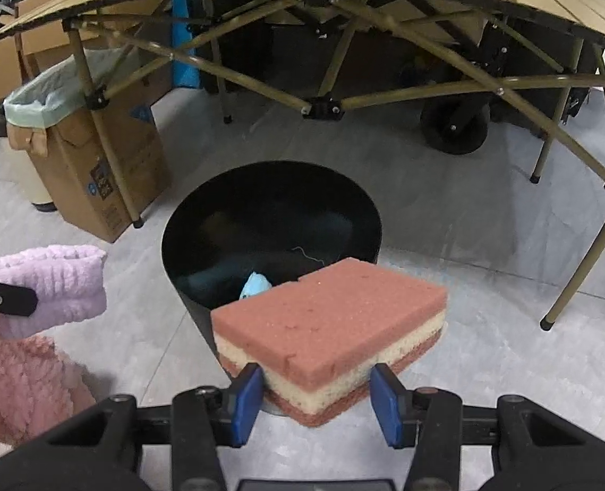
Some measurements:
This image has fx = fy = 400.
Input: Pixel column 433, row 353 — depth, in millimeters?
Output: It's about 574 mm away.
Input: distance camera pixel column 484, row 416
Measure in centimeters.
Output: About 8.3 cm from the camera.
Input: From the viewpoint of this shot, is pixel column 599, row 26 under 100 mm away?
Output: no
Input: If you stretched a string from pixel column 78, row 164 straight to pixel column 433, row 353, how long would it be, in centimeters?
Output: approx 68.9 cm
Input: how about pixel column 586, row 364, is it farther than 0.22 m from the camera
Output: yes
